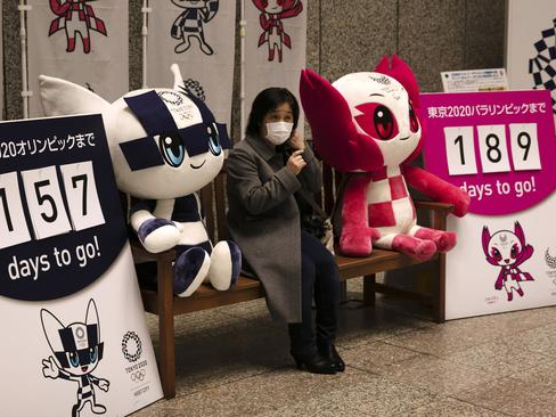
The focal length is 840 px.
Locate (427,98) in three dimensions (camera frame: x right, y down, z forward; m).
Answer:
(0.72, -0.53, 4.07)

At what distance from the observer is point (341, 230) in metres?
3.88

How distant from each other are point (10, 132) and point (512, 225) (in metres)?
2.54

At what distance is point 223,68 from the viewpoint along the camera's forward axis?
4884mm

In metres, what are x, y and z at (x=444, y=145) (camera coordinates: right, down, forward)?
(0.81, -0.31, 4.09)

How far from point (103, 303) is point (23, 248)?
35cm

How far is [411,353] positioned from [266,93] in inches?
49.0

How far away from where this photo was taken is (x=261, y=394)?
3074 millimetres

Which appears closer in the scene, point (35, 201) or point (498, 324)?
point (35, 201)

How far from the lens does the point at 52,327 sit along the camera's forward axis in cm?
265

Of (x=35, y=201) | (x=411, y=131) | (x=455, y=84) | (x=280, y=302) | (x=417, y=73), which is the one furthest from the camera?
(x=417, y=73)

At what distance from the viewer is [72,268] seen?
9.05ft

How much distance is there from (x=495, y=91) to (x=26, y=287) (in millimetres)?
2602

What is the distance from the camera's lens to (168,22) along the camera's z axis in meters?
4.63

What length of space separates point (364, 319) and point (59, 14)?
2.14 m

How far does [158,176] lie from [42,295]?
0.62 meters

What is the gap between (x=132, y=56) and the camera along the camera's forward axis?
474 cm

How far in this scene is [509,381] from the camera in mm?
3193

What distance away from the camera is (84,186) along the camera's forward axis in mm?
2858

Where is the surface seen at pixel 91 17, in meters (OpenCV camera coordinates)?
(-0.96, -0.98, 4.32)

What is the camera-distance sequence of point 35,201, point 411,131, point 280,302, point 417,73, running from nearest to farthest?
point 35,201 → point 280,302 → point 411,131 → point 417,73

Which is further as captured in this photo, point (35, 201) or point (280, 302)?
point (280, 302)

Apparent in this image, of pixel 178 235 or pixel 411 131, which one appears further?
pixel 411 131
